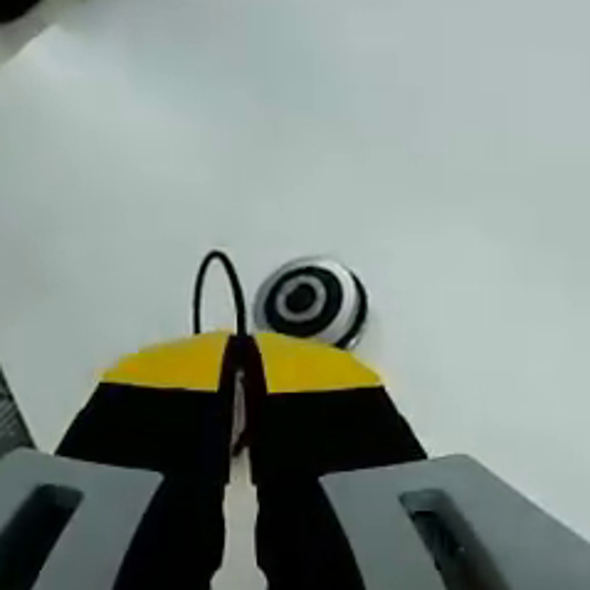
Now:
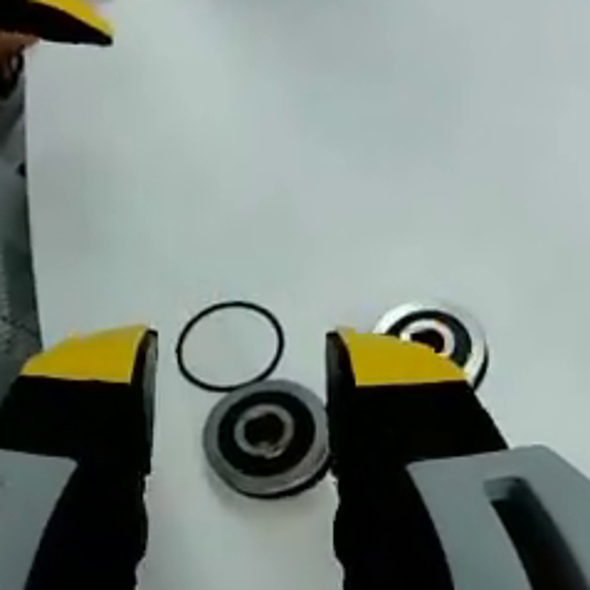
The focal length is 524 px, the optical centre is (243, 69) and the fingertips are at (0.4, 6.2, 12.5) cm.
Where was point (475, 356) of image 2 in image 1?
[348, 300]
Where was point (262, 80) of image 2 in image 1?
[145, 95]
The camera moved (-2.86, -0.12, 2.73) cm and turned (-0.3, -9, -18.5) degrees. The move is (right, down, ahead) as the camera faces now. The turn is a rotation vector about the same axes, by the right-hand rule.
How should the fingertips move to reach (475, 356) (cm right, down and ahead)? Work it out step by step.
Match in image 1: (348, 300)
Lens distortion: too large to triangulate
Estimated depth ≈ 14.0 cm
Right of the camera ≈ 7.5 cm
Down from the camera ≈ 9.3 cm
Offset = (right, down, depth) − fingertips = (7.5, 9.3, 14.0) − (0.4, 6.2, 12.5) = (7.1, 3.1, 1.5) cm
Is that point where the fingertips would close? no
